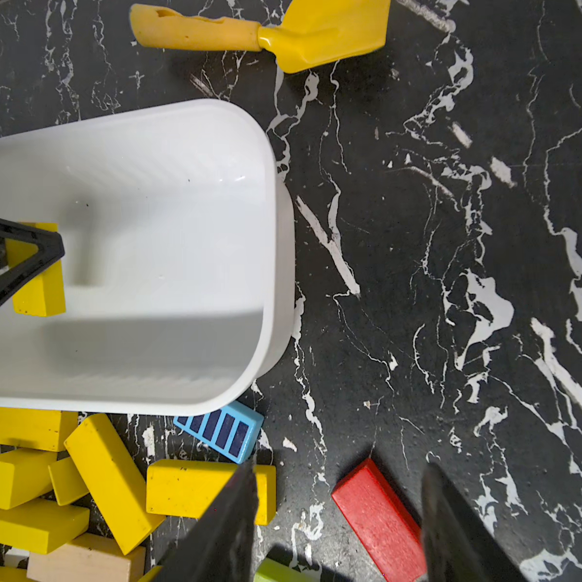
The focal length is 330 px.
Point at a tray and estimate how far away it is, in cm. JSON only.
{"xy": [170, 226], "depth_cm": 25.4}
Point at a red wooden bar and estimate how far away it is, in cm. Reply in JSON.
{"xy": [382, 509], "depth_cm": 19.0}
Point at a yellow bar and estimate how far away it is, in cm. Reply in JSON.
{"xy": [189, 486], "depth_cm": 22.0}
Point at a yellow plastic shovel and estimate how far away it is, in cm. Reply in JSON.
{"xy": [260, 36], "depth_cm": 24.4}
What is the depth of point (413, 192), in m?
0.220
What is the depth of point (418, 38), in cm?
23.0
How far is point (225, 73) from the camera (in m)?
0.263
